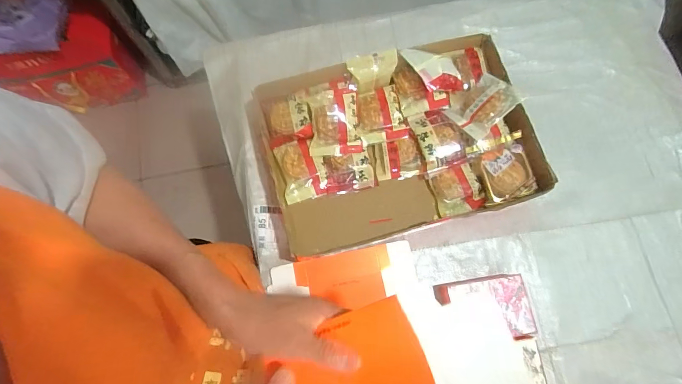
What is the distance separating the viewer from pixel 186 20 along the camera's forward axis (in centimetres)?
121.2

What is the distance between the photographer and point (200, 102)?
5.081 feet

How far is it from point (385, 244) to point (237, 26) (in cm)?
95.7

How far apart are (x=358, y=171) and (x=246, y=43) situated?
0.374 m

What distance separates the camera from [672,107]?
0.760m

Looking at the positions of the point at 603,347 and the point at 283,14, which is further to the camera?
the point at 283,14

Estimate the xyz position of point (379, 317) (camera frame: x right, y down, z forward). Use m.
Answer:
(0.030, 0.095, 0.273)

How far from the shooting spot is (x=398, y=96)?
0.720 meters

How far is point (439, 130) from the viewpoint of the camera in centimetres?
69.1

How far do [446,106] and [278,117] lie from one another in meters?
0.333

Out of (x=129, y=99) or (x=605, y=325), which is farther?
(x=129, y=99)

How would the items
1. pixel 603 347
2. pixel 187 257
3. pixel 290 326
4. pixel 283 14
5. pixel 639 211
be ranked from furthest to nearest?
pixel 283 14
pixel 639 211
pixel 603 347
pixel 187 257
pixel 290 326

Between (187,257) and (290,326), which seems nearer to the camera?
(290,326)

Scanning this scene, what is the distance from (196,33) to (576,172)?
3.969ft

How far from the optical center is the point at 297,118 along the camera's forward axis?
690 millimetres

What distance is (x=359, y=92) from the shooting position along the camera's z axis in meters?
0.708

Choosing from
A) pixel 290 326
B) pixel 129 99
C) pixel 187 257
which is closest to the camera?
pixel 290 326

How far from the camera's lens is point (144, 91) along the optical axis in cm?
156.1

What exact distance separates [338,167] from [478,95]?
30.1cm

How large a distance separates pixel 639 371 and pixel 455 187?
44.1cm

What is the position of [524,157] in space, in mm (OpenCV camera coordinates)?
(339, -63, 663)

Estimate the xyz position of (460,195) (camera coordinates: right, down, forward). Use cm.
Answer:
(22.7, 0.8, 68.4)

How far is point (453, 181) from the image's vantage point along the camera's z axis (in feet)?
2.252
